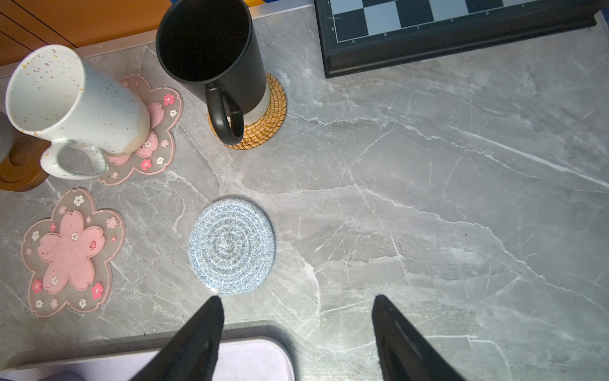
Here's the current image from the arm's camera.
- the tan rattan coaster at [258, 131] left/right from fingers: 4.6 cm left
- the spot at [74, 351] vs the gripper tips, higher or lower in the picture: lower
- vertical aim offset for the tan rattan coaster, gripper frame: 2.0 cm up
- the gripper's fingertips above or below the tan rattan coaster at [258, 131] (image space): below
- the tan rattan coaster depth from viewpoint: 27.5 cm
